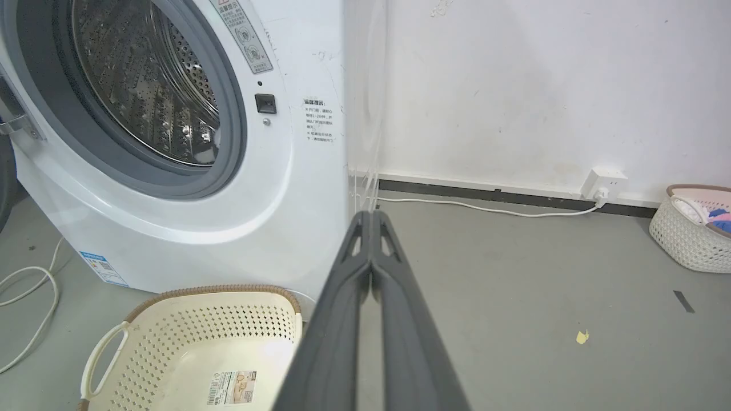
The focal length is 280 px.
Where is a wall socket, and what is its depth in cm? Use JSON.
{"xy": [605, 177], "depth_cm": 81.4}
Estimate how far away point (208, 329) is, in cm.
54.8
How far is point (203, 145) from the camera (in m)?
0.64
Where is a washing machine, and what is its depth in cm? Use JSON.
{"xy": [229, 69], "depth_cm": 31.1}
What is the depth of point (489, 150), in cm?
84.6
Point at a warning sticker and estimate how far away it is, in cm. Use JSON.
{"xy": [232, 383], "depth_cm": 50.8}
